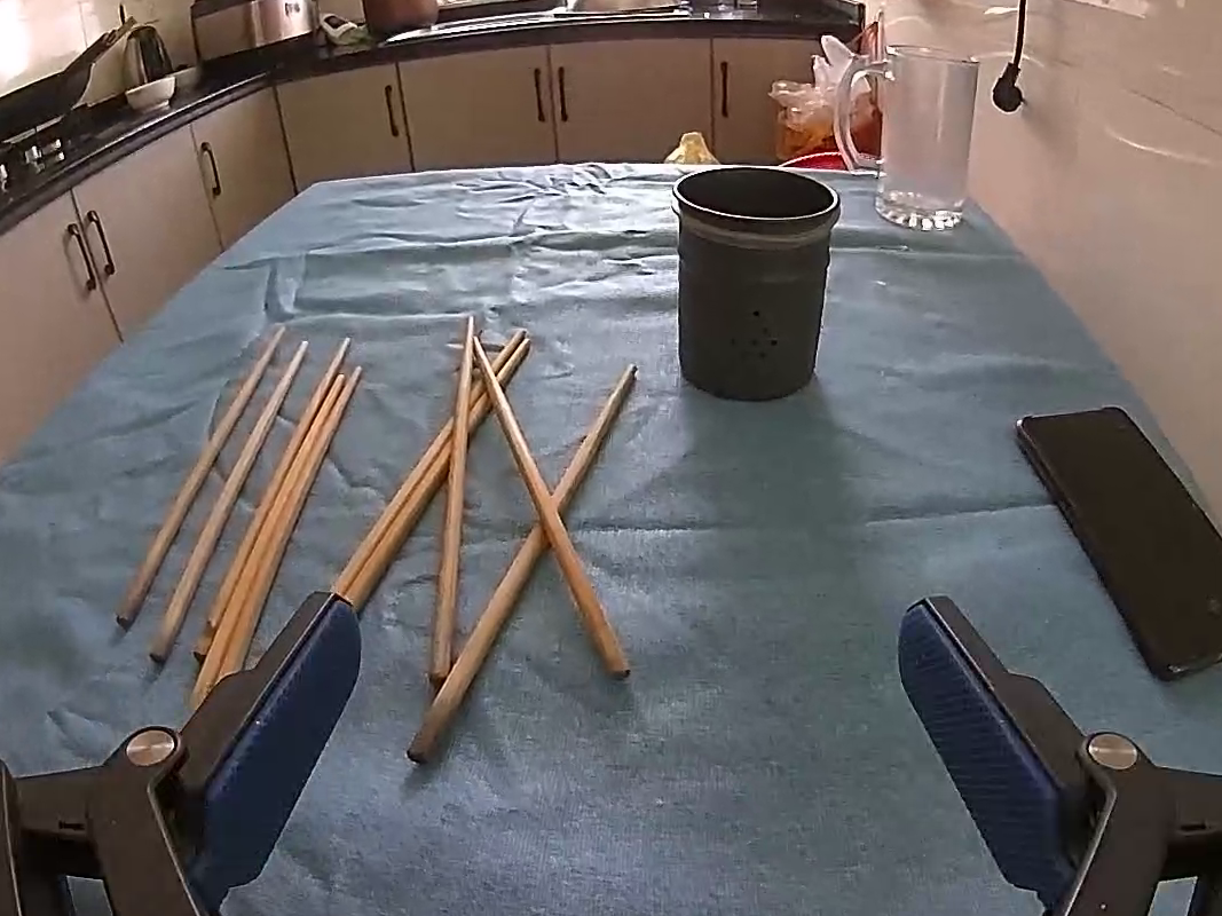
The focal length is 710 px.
| required jaw opening for the dark round utensil holder | 7.0 centimetres |
| range to the chopstick at (x=472, y=657) | 22.7 centimetres |
| less depth (the wrinkled blue cloth vs the dark round utensil holder) | The wrinkled blue cloth |
